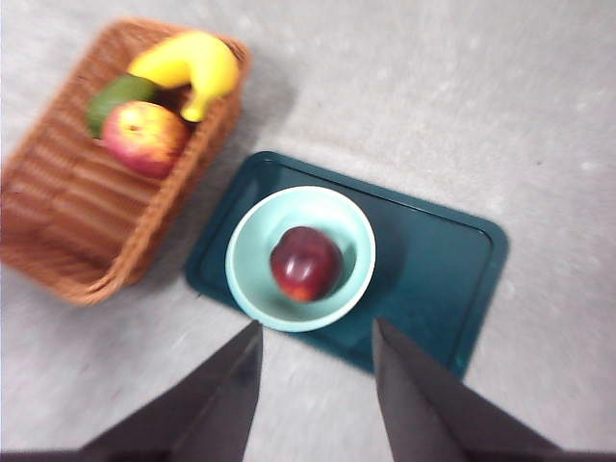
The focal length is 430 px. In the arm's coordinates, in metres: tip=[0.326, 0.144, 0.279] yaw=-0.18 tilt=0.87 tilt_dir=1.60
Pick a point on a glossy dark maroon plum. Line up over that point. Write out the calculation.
Glossy dark maroon plum: at (306, 263)
Where the gripper would land: (391, 412)
Gap right in the image ~ -0.052 m
Gap up in the image ~ 0.101 m
Image right, in the arm's axes = (cos(yaw), sin(yaw)) = (cos(-0.18), sin(-0.18)) = (0.984, -0.179)
Image up, in the arm's axes = (-sin(yaw), cos(yaw)) = (0.179, 0.984)
Move = gap right * image right + gap up * image up = -0.052 * (0.984, -0.179) + 0.101 * (0.179, 0.984) = (-0.033, 0.109) m
Goal = tip + move = (0.326, 0.144) + (-0.033, 0.109) = (0.293, 0.253) m
Distance to move = sqrt((-0.033)**2 + 0.109**2) = 0.114 m
Lined up before the move (within 0.02 m)? 0.114 >= 0.02, so no
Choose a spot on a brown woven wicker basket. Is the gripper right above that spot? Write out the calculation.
Brown woven wicker basket: at (67, 226)
Where the gripper would land: (391, 412)
Gap right in the image ~ -0.321 m
Gap up in the image ~ 0.183 m
Image right, in the arm's axes = (cos(yaw), sin(yaw)) = (cos(-0.18), sin(-0.18)) = (0.984, -0.179)
Image up, in the arm's axes = (-sin(yaw), cos(yaw)) = (0.179, 0.984)
Move = gap right * image right + gap up * image up = -0.321 * (0.984, -0.179) + 0.183 * (0.179, 0.984) = (-0.283, 0.238) m
Goal = tip + move = (0.326, 0.144) + (-0.283, 0.238) = (0.043, 0.382) m
Distance to move = sqrt((-0.283)**2 + 0.238**2) = 0.370 m
Lined up (within 0.02 m)? 0.370 >= 0.02, so no
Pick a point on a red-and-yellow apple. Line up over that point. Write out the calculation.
Red-and-yellow apple: at (145, 138)
Where the gripper would land: (391, 412)
Gap right in the image ~ -0.199 m
Gap up in the image ~ 0.228 m
Image right, in the arm's axes = (cos(yaw), sin(yaw)) = (cos(-0.18), sin(-0.18)) = (0.984, -0.179)
Image up, in the arm's axes = (-sin(yaw), cos(yaw)) = (0.179, 0.984)
Move = gap right * image right + gap up * image up = -0.199 * (0.984, -0.179) + 0.228 * (0.179, 0.984) = (-0.155, 0.260) m
Goal = tip + move = (0.326, 0.144) + (-0.155, 0.260) = (0.171, 0.404) m
Distance to move = sqrt((-0.155)**2 + 0.260**2) = 0.303 m
Lined up before the move (within 0.02 m)? 0.303 >= 0.02, so no
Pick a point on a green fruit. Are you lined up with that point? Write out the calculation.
Green fruit: at (116, 96)
Where the gripper would land: (391, 412)
Gap right in the image ~ -0.239 m
Gap up in the image ~ 0.284 m
Image right, in the arm's axes = (cos(yaw), sin(yaw)) = (cos(-0.18), sin(-0.18)) = (0.984, -0.179)
Image up, in the arm's axes = (-sin(yaw), cos(yaw)) = (0.179, 0.984)
Move = gap right * image right + gap up * image up = -0.239 * (0.984, -0.179) + 0.284 * (0.179, 0.984) = (-0.184, 0.322) m
Goal = tip + move = (0.326, 0.144) + (-0.184, 0.322) = (0.142, 0.466) m
Distance to move = sqrt((-0.184)**2 + 0.322**2) = 0.371 m
Lined up (within 0.02 m)? 0.371 >= 0.02, so no
